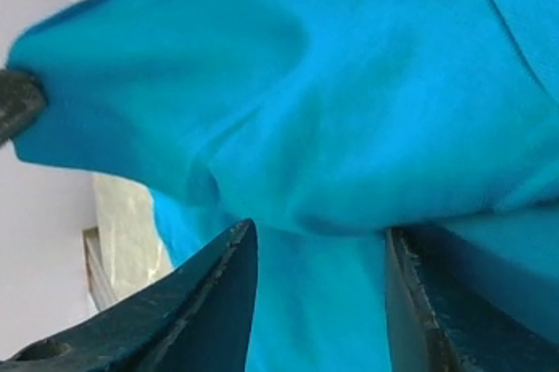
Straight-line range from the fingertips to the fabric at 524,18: 7.5 centimetres.
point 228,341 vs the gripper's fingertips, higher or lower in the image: Lower.
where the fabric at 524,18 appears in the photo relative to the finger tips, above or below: Above.
